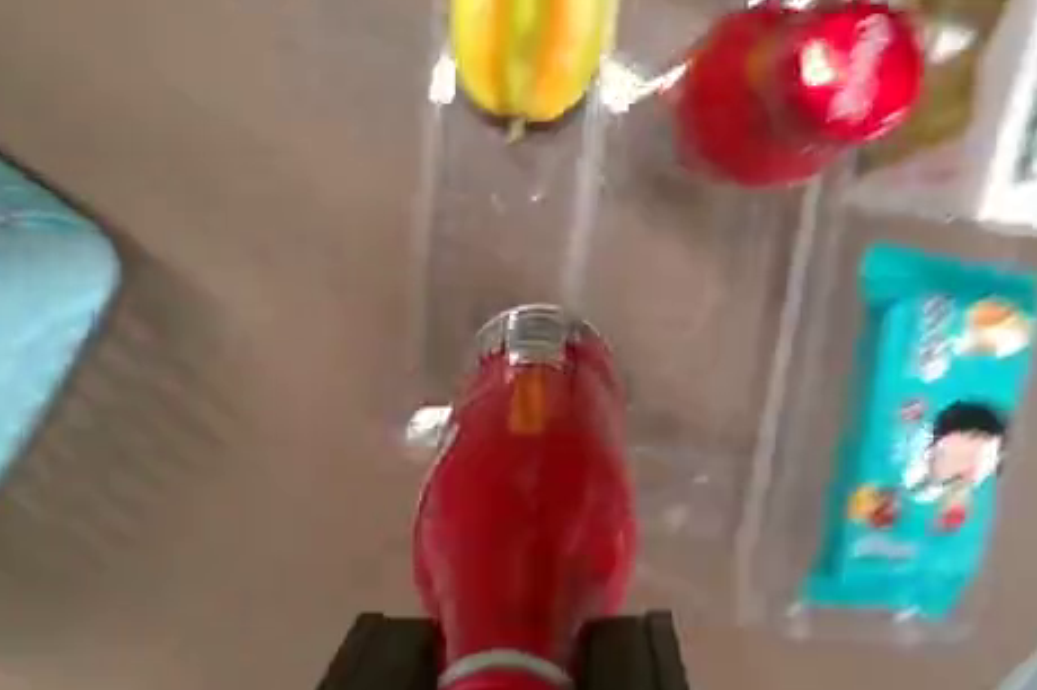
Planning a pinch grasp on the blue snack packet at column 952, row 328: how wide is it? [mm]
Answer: about 49 mm
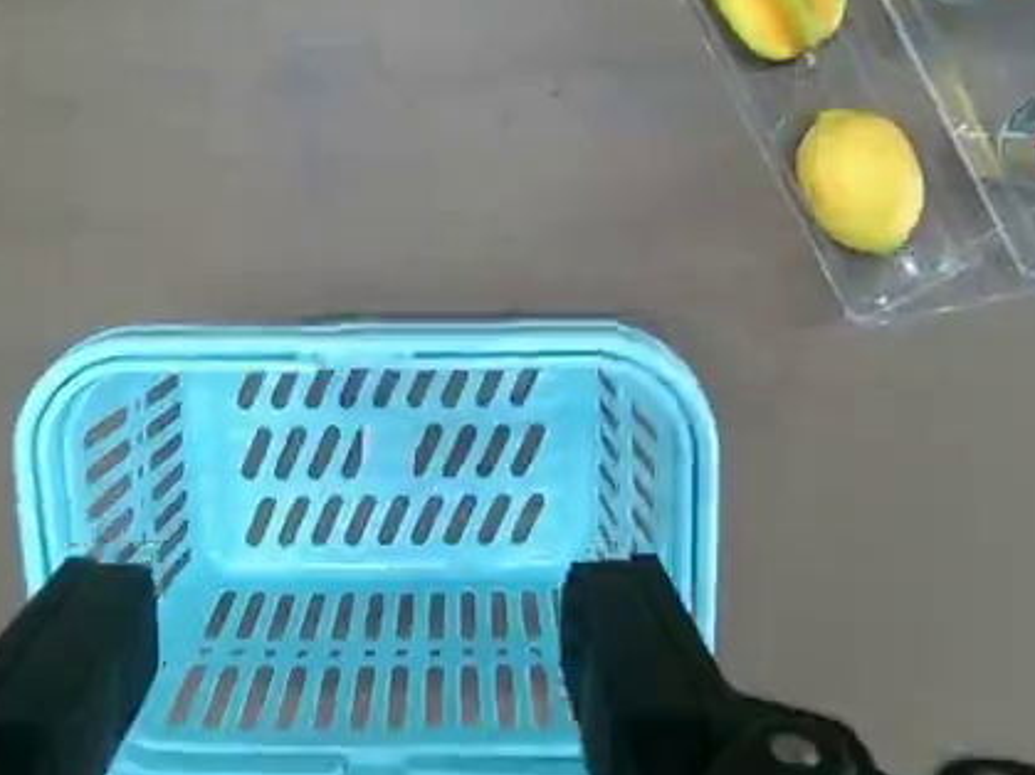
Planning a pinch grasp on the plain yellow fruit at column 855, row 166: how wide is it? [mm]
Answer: about 66 mm
